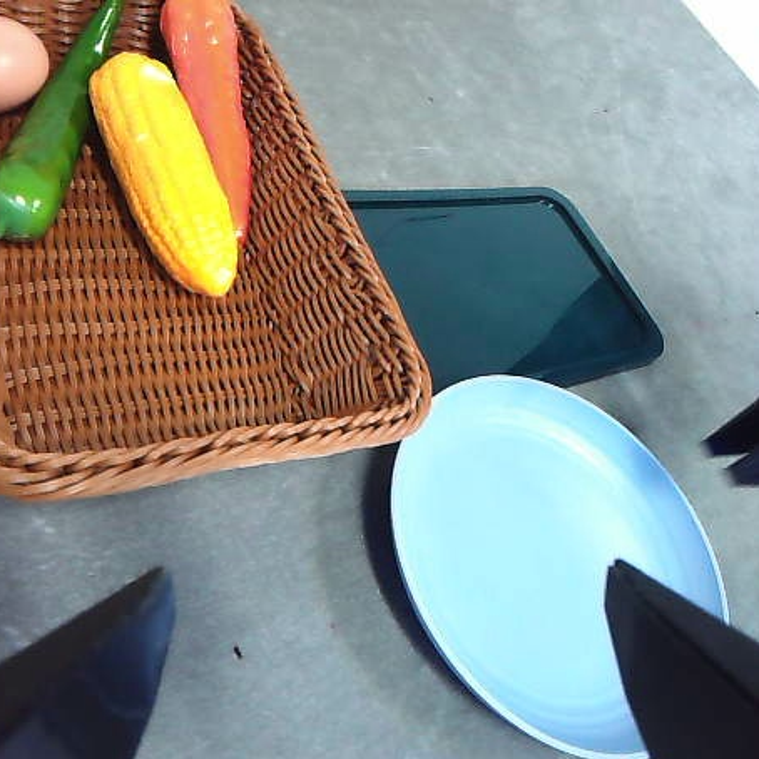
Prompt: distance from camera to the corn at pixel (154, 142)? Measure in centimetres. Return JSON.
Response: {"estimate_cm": 35.8}

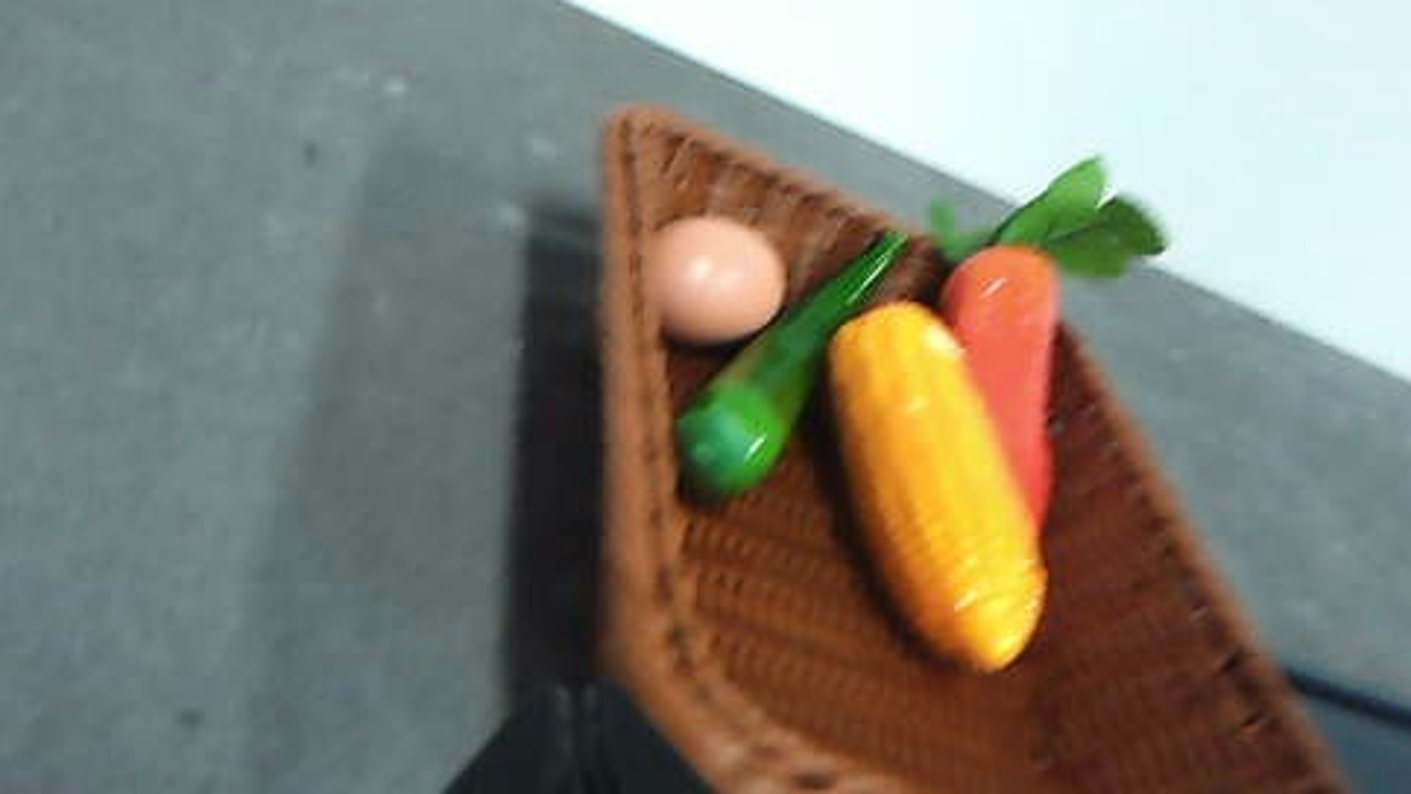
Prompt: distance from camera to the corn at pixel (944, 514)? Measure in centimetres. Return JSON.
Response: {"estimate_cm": 37.0}

